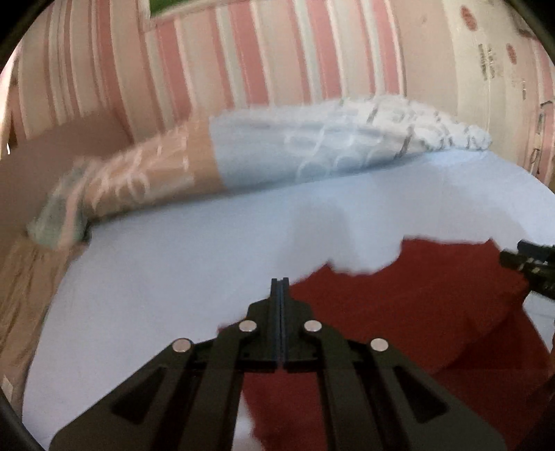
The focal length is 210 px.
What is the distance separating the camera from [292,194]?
51.9cm

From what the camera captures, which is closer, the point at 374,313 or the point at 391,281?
the point at 374,313

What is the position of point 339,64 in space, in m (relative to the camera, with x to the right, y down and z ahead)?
(0.431, -1.157, 1.131)

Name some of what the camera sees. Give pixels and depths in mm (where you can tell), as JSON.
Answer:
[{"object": "shirt", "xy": [416, 305], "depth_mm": 213}, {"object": "brown cover", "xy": [20, 295]}]

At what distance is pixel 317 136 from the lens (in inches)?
21.01

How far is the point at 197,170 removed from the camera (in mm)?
526

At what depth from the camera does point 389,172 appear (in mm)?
539

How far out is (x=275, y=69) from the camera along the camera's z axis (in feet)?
3.746

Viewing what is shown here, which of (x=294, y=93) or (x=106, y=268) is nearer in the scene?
(x=106, y=268)

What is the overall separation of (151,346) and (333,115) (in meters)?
0.782

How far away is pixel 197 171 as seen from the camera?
52.7cm

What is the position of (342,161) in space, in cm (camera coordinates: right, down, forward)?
(17.4, -18.1, 54.0)

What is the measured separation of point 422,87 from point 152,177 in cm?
171.2

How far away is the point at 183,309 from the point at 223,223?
22.3 centimetres

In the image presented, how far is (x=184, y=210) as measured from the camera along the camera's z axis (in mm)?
552

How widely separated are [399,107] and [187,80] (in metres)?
1.301

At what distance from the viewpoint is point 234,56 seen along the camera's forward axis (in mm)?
1055
